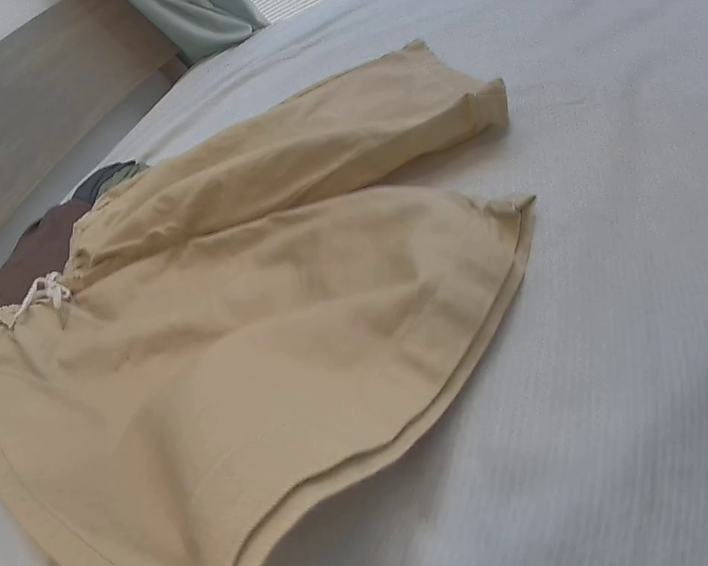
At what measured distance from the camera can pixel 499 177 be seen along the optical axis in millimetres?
211

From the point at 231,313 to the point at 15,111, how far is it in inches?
43.80

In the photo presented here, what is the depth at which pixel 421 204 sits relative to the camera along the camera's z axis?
18.2 centimetres

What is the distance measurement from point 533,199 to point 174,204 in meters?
0.231

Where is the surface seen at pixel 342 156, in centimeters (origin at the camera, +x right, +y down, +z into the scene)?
(-0.4, -7.6, 24.0)

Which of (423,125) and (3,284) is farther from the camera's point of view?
(3,284)

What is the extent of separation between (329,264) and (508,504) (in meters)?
0.125

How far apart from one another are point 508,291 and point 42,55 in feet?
4.374

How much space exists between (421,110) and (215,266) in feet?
0.543

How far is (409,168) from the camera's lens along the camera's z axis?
0.248 metres

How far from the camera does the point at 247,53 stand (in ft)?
2.940

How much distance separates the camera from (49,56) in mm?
856

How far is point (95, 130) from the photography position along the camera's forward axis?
98.4 cm

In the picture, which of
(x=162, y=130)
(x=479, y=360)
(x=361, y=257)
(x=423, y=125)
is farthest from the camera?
(x=162, y=130)

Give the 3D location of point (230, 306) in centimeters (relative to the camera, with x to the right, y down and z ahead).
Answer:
(-6.4, 1.1, 19.8)

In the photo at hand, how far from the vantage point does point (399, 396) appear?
0.401 ft

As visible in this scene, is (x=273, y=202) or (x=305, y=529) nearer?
(x=305, y=529)

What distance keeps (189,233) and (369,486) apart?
0.723 feet

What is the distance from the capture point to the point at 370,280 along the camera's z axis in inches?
6.61

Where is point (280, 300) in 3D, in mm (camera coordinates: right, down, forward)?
(-36, 8, 189)

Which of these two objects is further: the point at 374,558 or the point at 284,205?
the point at 284,205

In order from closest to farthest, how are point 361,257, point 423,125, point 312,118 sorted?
point 361,257 < point 423,125 < point 312,118

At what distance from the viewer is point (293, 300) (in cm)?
18.4
